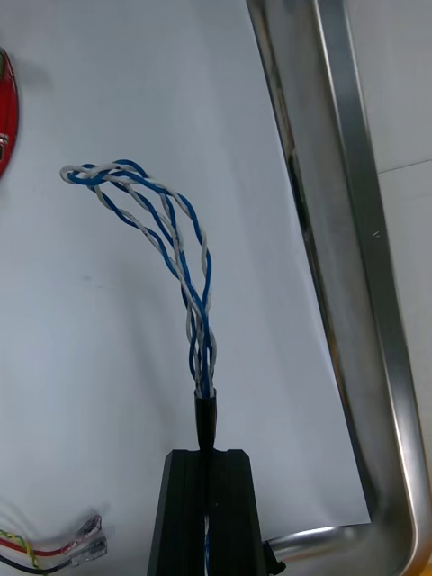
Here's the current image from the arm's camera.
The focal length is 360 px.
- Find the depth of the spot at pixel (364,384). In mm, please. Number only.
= 160
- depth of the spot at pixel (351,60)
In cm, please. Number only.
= 12.2
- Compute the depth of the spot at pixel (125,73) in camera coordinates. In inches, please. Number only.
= 5.7
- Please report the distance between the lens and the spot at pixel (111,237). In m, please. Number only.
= 0.154
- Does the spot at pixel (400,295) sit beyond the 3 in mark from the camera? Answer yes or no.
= Yes
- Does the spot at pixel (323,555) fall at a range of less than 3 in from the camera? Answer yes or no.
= No
